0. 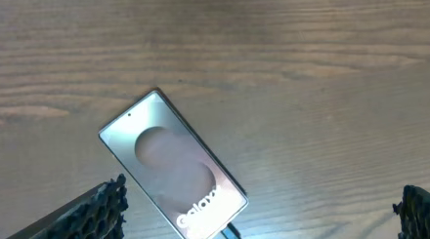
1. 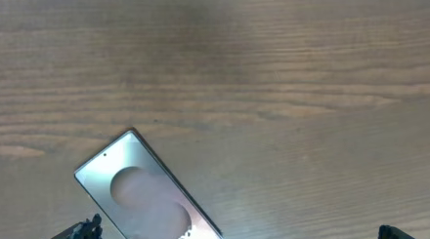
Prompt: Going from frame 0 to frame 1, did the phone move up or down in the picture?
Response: Down

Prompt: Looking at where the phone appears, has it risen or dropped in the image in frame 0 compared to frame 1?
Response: Risen

